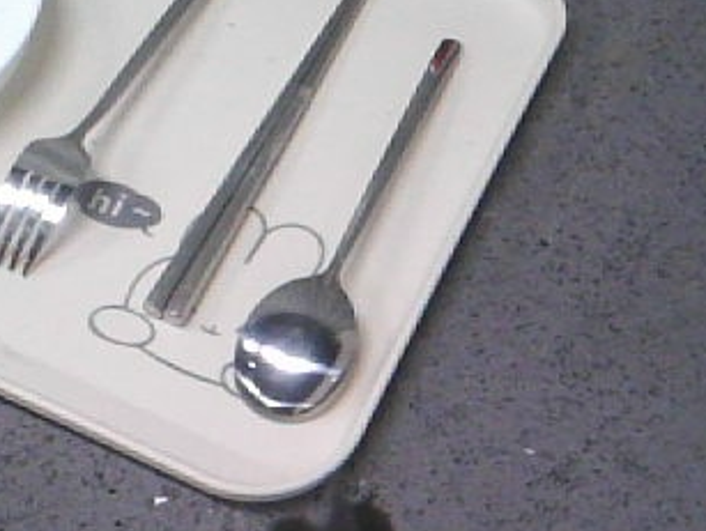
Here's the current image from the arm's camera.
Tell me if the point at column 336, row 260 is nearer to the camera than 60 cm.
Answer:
Yep
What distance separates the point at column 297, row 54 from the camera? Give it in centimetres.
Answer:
44.3
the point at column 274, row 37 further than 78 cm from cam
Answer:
Nope
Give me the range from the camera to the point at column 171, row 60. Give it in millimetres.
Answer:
434
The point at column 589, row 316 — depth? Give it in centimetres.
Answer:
38.4
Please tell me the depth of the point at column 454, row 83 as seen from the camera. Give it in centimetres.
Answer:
44.1
